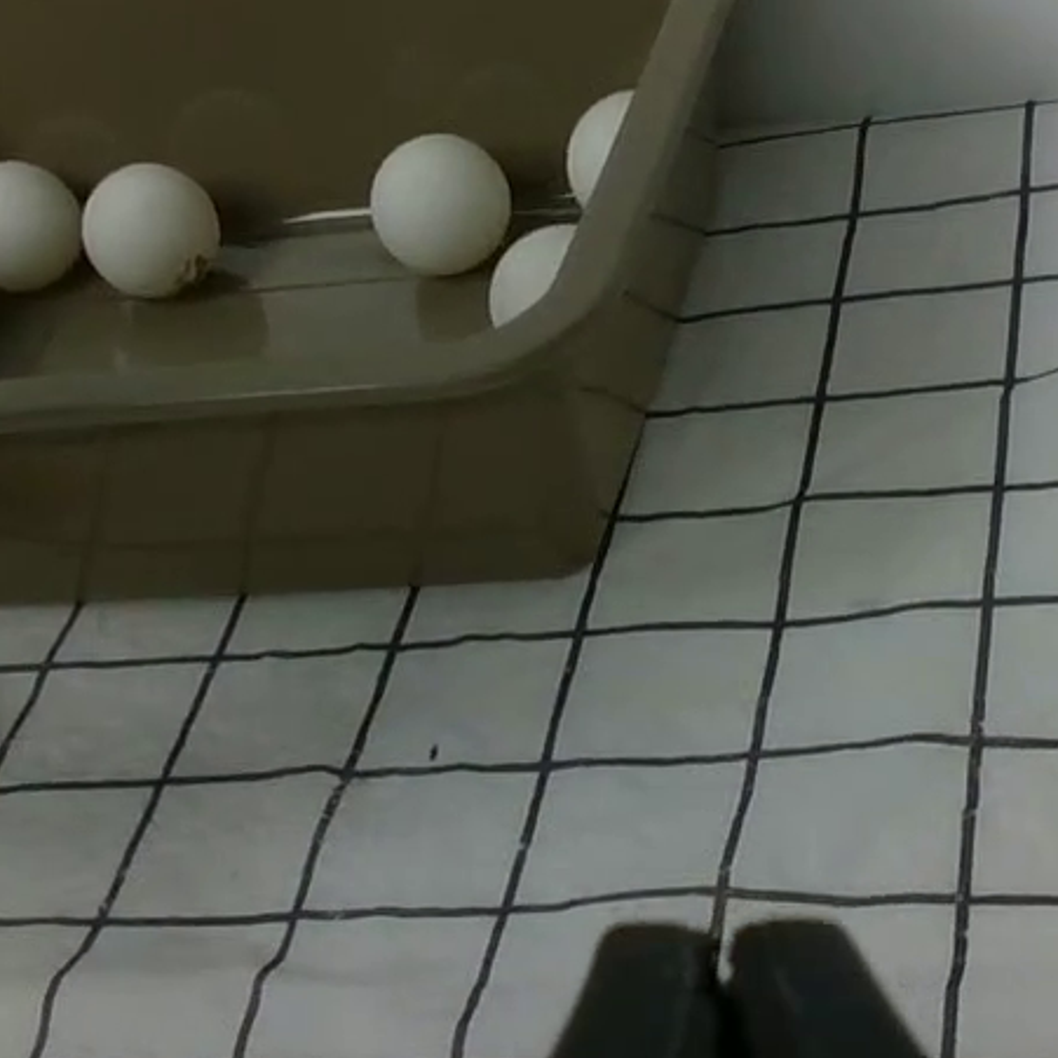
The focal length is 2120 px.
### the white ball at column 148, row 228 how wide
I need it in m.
I'd say 0.039 m.

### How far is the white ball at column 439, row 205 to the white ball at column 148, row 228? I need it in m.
Just about 0.098 m.

